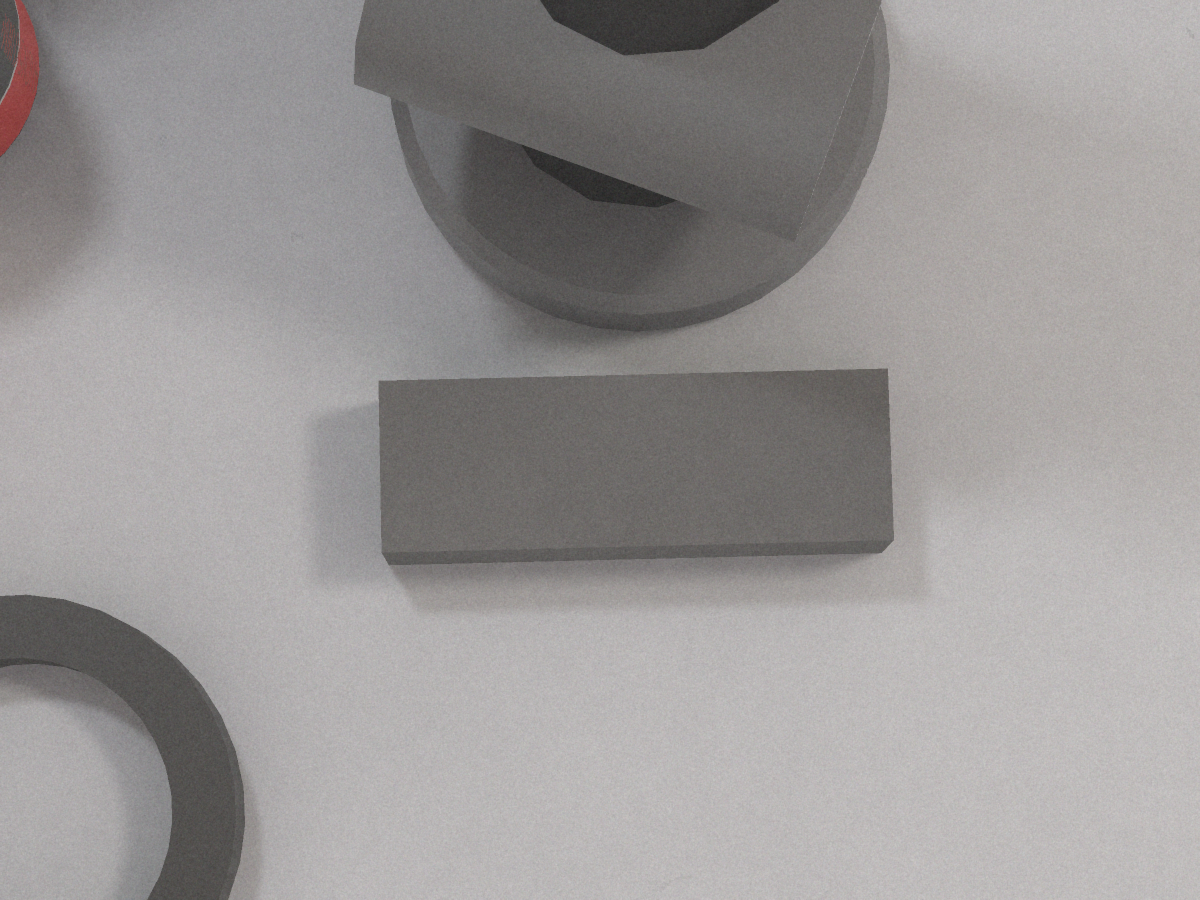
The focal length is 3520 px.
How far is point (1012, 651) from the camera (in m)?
0.88
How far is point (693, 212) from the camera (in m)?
0.86
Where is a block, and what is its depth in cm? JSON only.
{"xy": [635, 466], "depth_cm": 84.9}
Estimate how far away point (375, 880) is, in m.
0.87
